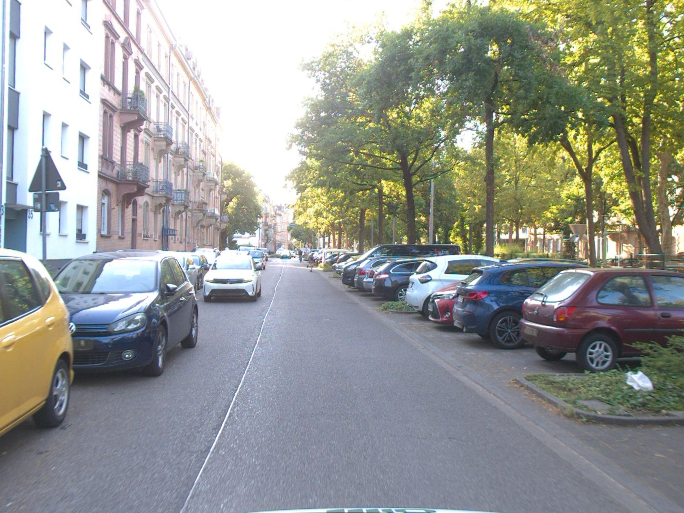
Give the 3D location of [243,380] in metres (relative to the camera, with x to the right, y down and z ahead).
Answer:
(-1.18, 1.42, 8.30)

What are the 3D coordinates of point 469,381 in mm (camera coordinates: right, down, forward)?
(1641, 1542, 8909)

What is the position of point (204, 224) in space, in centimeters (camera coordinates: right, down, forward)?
(-1461, -327, 7348)

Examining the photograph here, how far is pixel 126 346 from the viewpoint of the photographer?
7.85m

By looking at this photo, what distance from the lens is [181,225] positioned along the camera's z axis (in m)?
59.4

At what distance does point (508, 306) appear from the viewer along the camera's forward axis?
11.8m

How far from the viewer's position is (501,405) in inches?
295

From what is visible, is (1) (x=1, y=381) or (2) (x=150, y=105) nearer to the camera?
(1) (x=1, y=381)

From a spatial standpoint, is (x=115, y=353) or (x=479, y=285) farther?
(x=479, y=285)

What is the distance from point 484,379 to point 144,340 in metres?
4.30

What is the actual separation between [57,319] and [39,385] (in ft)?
2.30

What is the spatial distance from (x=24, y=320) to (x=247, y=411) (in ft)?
7.66

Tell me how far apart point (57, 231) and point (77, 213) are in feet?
8.96

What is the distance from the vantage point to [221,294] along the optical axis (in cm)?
2189

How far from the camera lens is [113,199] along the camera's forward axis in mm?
35762

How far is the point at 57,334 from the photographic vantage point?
590 cm

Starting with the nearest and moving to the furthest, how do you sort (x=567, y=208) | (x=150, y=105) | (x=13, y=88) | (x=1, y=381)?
(x=1, y=381) → (x=13, y=88) → (x=150, y=105) → (x=567, y=208)

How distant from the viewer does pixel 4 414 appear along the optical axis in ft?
15.8

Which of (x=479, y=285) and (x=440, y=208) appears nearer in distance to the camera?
(x=479, y=285)

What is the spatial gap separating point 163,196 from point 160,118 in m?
5.73

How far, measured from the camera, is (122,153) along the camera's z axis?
3832 centimetres

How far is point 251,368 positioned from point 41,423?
11.8 ft

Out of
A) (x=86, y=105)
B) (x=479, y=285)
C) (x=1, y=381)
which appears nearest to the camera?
(x=1, y=381)
